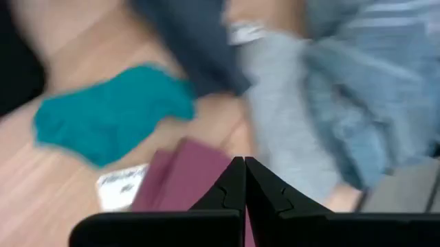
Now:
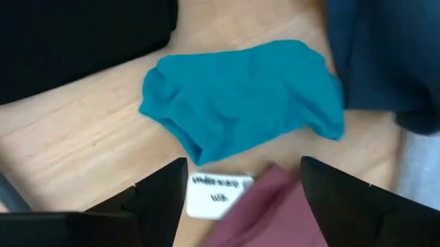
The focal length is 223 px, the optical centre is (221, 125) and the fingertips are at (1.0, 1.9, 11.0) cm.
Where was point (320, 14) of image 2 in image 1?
[163, 39]
